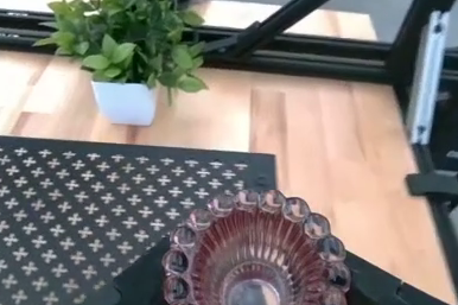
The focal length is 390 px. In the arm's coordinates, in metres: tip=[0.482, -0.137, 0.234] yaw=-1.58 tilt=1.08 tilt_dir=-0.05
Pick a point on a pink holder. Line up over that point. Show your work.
Pink holder: at (256, 283)
Spot straight below the gripper: (246, 255)
Offset right in the image ≈ 0.000 m
Offset up in the image ≈ -0.016 m
Image right, in the arm's axes = (cos(yaw), sin(yaw)) = (cos(-1.58), sin(-1.58)) = (-0.009, -1.000)
Image up, in the arm's axes = (-sin(yaw), cos(yaw)) = (1.000, -0.009)
Move = offset right × image right + offset up × image up = 0.000 × (-0.009, -1.000) + (-0.016) × (1.000, -0.009) = (-0.016, 0.000) m
New position = tip + move = (0.482, -0.137) + (-0.016, 0.000) = (0.466, -0.137) m
Distance to move = √((-0.016)² + 0.000²) = 0.016 m
Already lined up (within 0.02 m)? 0.016 < 0.02, so yes
